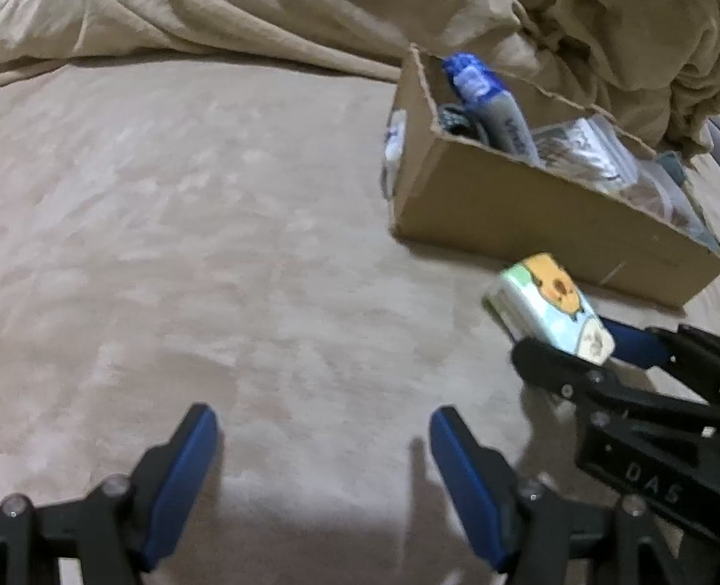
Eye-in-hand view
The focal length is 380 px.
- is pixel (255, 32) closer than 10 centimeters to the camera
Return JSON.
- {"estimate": false}
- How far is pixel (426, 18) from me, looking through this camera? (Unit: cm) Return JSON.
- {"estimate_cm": 28.5}
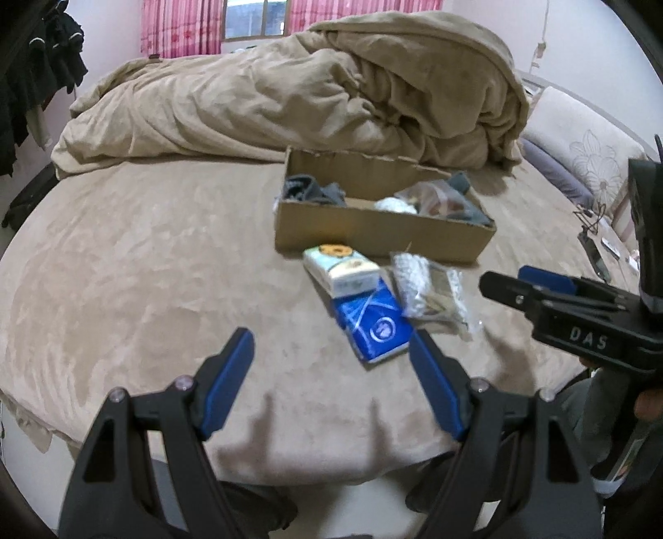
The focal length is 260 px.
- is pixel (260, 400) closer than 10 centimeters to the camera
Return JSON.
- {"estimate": false}
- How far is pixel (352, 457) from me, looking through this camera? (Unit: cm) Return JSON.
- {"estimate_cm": 15.5}
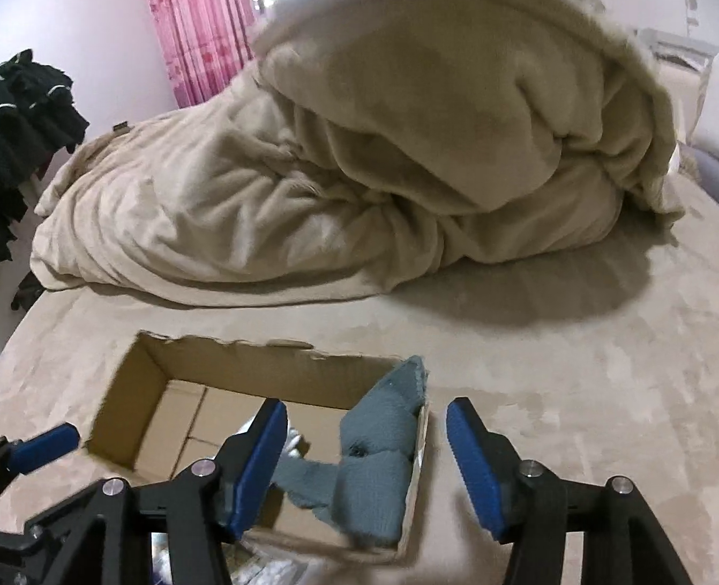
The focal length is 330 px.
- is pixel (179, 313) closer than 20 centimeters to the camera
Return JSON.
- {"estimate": false}
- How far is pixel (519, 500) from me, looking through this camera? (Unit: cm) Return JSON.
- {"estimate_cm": 6.2}
